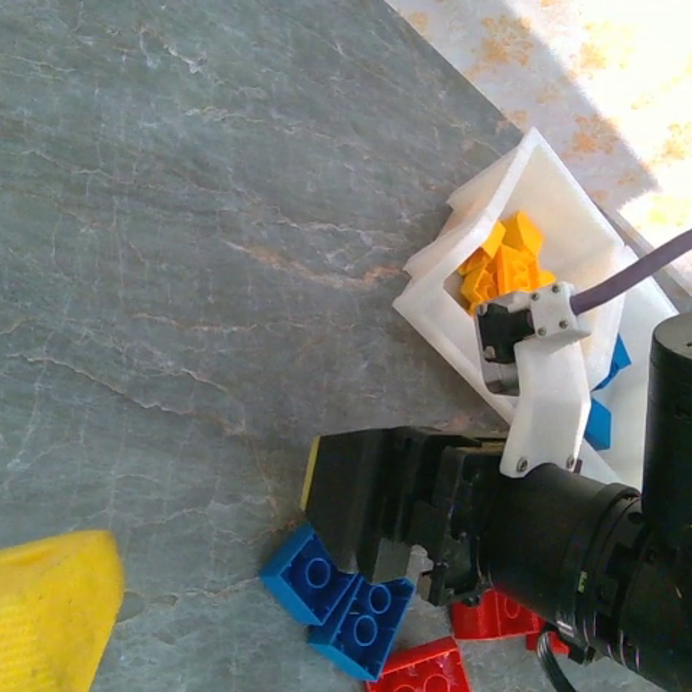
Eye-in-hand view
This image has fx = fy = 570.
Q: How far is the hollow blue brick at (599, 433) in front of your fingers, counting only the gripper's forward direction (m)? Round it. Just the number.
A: 0.28
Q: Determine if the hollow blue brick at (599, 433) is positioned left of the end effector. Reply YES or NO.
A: NO
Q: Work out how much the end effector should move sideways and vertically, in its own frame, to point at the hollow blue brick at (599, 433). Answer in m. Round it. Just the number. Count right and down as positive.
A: (0.15, 0.17)
